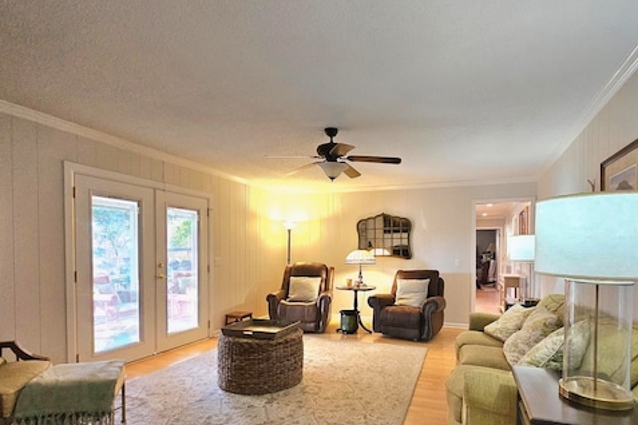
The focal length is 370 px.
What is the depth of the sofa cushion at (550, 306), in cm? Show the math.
Edge pixels: (536, 307), (564, 307)
True size ≈ 22.6 cm
Apparent size = 564 − 536 = 28 px
Distance from the camera = focal length × true size ÷ apparent size = 370 × 22.6 ÷ 28 = 298.6 cm
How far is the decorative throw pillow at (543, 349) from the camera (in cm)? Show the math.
Edge pixels: (519, 360), (562, 360)
True size ≈ 22.8 cm
Apparent size = 562 − 519 = 43 px
Distance from the camera = focal length × true size ÷ apparent size = 370 × 22.8 ÷ 43 = 196.2 cm
